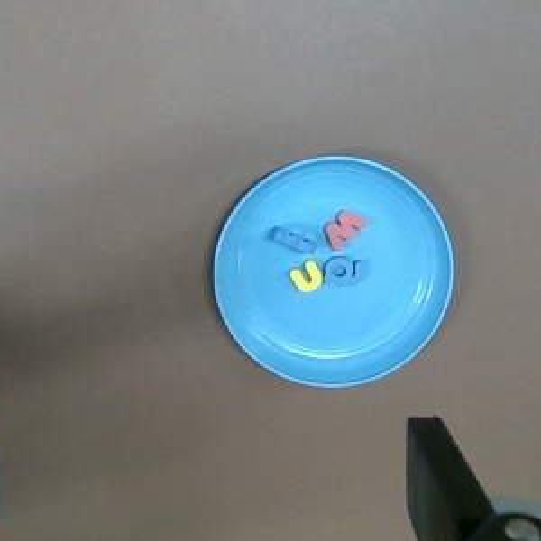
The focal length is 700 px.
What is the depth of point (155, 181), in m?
0.59
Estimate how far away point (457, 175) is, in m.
0.58
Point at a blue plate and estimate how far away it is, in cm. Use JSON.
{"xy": [359, 237], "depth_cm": 59.0}
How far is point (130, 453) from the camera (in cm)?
63.1
